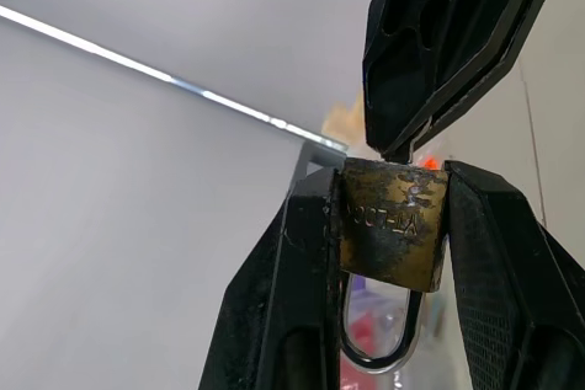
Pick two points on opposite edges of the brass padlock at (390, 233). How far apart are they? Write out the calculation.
True span ≈ 2.6 cm
Edges: (387, 284), (395, 163)
Span in pixels = √((395 - 387)² + (284 - 163)²) = 121 px
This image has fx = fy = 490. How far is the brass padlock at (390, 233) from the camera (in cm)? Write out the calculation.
Distance from the camera = focal length · true span / span in pixels = 490 · 2.6 / 121 = 10.5 cm
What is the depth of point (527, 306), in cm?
6.1
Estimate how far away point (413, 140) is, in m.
0.107
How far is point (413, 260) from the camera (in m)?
0.100
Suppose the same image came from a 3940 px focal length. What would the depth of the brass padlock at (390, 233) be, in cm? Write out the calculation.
Distance from the camera = focal length · true span / span in pixels = 3940 · 2.6 / 121 = 84.7 cm
